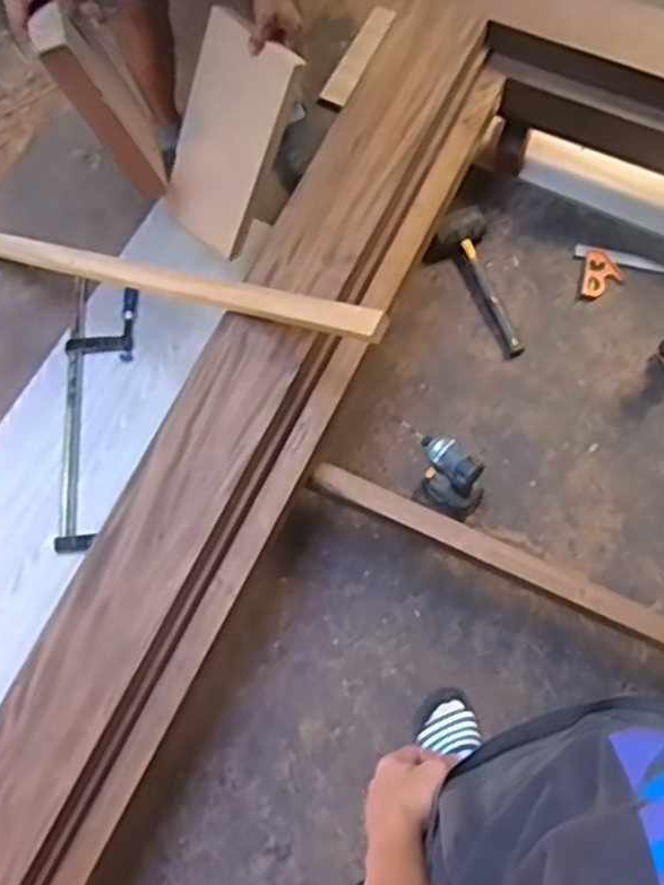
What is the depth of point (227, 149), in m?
1.381
